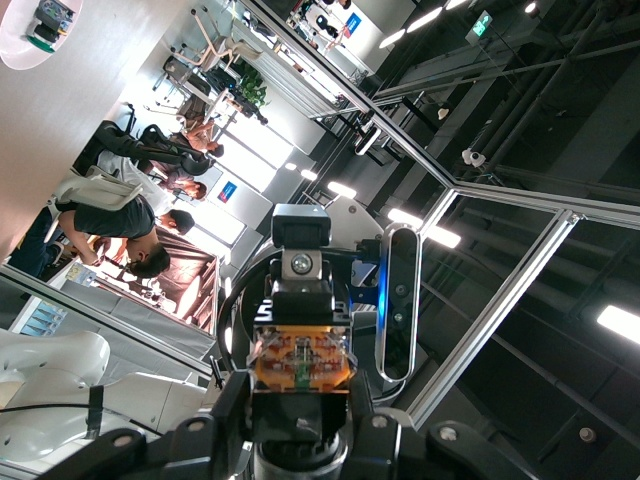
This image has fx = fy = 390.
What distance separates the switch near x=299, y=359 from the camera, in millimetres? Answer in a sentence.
The distance between the lens and the switch near x=299, y=359 is 153 mm.
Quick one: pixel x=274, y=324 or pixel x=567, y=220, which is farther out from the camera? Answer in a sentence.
Of pixel x=567, y=220 and pixel x=274, y=324, the camera is farther from pixel x=567, y=220.
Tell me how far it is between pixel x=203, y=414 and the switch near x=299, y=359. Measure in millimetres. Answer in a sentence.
Going straight from pixel x=203, y=414 to the switch near x=299, y=359 covers 40 mm.
